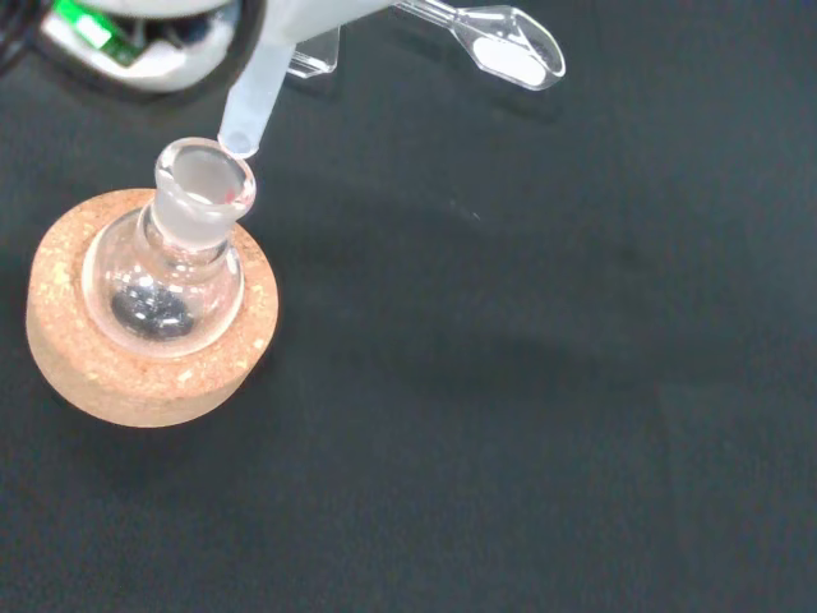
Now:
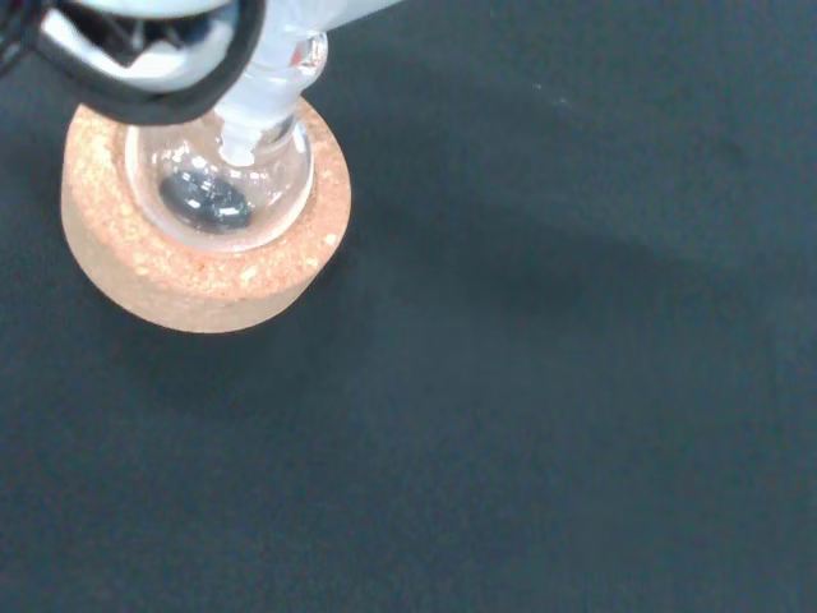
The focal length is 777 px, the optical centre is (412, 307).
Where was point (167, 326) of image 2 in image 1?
[115, 422]
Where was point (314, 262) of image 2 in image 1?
[244, 364]
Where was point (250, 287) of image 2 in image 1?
[186, 388]
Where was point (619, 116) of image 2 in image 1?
[526, 228]
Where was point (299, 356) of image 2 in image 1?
[232, 446]
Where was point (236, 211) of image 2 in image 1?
[177, 321]
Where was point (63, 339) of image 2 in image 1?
[22, 434]
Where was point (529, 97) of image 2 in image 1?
[445, 213]
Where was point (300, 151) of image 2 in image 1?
[232, 272]
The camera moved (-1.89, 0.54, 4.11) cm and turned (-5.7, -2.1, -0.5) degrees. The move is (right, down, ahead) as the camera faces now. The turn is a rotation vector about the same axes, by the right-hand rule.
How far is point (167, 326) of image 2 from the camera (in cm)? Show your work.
Match in image 1: (115, 422)
Lens distortion: small
Without the rotation = (115, 422) rotated by (5.7, 2.1, 0.5) degrees = (149, 341)
Shift in x = 149 - 167 = -18 px
Pixels from centre = 149 - 412 = -263 px
Depth = (focal length * move right - pixels from centre * move ahead) / shift = (777 * (-1.89) - (-263) * 4.11) / (-18) = (-1468.53 - (-1080.93)) / (-18) = -387.6 / (-18) = 21.5 cm
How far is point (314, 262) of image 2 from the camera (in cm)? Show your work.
Match in image 1: (244, 364)
Lens distortion: small
Without the rotation = (244, 364) rotated by (5.7, 2.1, 0.5) degrees = (274, 285)
Shift in x = 274 - 314 = -40 px
Pixels from centre = 274 - 412 = -138 px
Depth = (focal length * move right - pixels from centre * move ahead) / shift = (777 * (-1.89) - (-138) * 4.11) / (-40) = (-1468.53 - (-567.18)) / (-40) = -901.35 / (-40) = 22.5 cm
